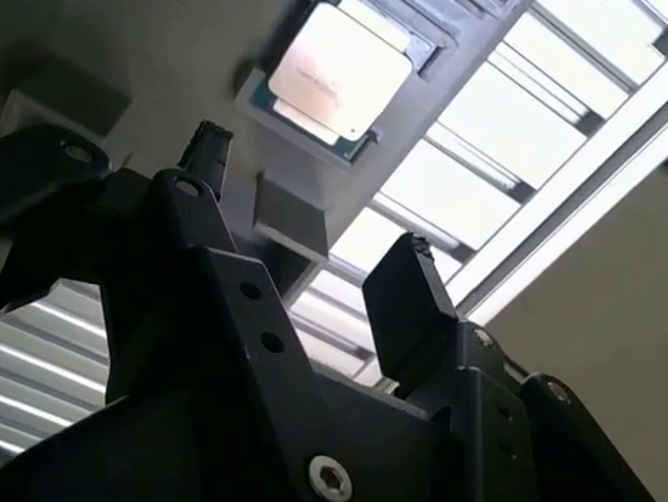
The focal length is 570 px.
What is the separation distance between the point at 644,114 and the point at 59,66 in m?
0.240

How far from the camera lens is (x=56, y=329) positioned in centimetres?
28.7

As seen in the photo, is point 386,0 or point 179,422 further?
point 386,0

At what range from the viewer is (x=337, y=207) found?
251 mm

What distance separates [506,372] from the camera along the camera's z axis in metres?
0.119

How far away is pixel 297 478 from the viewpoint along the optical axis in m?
0.061

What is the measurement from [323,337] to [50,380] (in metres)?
0.155

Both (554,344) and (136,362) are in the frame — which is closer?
(136,362)

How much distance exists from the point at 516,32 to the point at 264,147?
0.357ft

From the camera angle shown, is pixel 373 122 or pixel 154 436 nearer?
pixel 154 436

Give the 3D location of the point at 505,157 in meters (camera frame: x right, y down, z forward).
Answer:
(0.075, -0.041, 0.253)

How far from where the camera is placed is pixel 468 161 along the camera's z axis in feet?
0.832

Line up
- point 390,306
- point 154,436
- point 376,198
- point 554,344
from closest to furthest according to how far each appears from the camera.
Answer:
point 154,436, point 390,306, point 376,198, point 554,344

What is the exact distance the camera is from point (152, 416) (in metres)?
0.069

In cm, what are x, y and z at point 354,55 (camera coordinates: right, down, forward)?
(0.7, -7.0, 20.0)

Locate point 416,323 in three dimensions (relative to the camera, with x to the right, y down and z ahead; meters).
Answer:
(0.019, 0.017, 0.134)

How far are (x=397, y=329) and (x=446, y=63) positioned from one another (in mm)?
121

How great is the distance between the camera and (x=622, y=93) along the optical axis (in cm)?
24.1

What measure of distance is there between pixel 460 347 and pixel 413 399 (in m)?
0.014

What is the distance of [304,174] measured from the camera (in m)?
0.240

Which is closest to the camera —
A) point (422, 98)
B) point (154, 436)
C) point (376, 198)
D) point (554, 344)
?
point (154, 436)

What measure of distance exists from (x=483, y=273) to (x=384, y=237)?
0.181ft

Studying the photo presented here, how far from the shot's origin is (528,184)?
26.2cm
